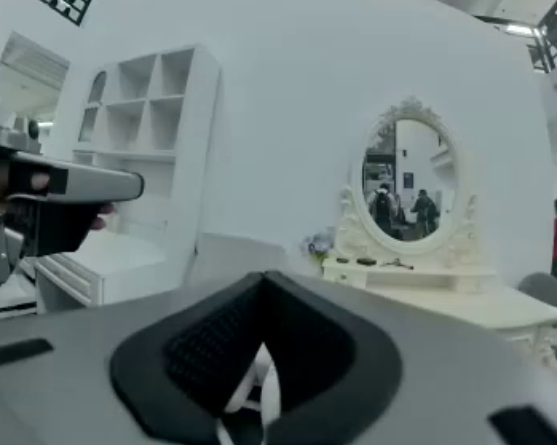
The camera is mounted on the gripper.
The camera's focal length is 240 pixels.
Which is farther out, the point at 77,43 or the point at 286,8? The point at 77,43.
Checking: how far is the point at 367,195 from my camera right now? 108.5 cm.
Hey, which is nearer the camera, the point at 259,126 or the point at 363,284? The point at 363,284.
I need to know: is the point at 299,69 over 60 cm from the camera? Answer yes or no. Yes.
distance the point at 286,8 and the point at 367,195 124.8 cm.
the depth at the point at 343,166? 111.5 cm.
